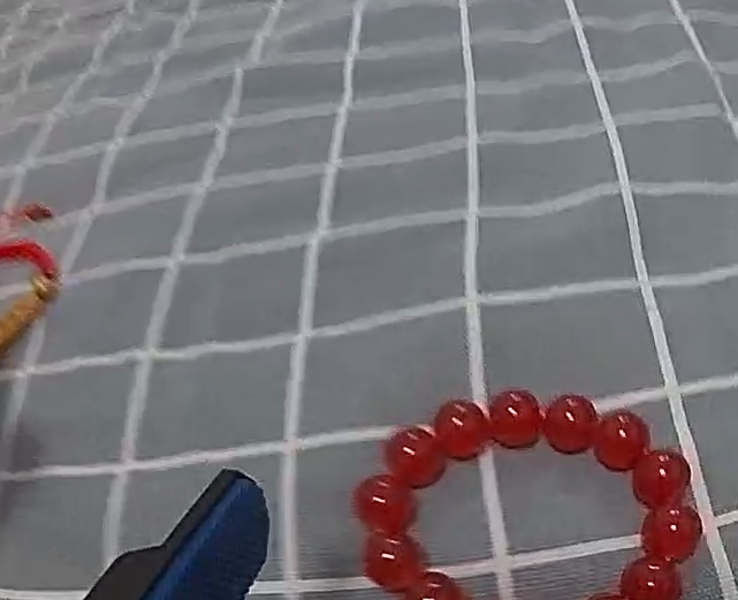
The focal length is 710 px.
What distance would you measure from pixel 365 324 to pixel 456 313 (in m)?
0.026

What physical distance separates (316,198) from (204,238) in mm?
41

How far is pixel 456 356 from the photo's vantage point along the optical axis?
0.186 m

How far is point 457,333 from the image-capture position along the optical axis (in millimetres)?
191

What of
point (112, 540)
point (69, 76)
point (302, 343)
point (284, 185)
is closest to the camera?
point (112, 540)

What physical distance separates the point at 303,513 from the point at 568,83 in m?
0.185

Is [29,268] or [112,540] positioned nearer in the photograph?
[112,540]

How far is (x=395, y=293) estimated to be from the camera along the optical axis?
205 mm

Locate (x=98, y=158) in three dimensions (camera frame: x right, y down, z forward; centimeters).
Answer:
(-11.8, -5.8, 28.4)

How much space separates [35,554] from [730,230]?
225 millimetres

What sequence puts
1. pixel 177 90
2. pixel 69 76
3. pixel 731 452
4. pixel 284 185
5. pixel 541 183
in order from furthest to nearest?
pixel 69 76 → pixel 177 90 → pixel 284 185 → pixel 541 183 → pixel 731 452

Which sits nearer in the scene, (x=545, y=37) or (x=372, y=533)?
(x=372, y=533)

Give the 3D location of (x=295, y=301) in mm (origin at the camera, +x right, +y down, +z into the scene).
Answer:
(-22, 0, 211)

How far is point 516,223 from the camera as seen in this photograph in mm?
213

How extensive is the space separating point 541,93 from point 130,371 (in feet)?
0.573

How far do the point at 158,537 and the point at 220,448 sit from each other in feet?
0.096

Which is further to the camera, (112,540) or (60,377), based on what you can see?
(60,377)

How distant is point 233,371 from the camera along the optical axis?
19.8 cm

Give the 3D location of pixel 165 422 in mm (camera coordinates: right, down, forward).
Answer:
(-58, 33, 192)

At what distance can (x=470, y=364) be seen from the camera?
18.4 cm

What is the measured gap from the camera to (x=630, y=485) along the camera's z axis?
6.07 inches

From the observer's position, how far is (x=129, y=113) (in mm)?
302

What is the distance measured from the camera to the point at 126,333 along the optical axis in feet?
0.711
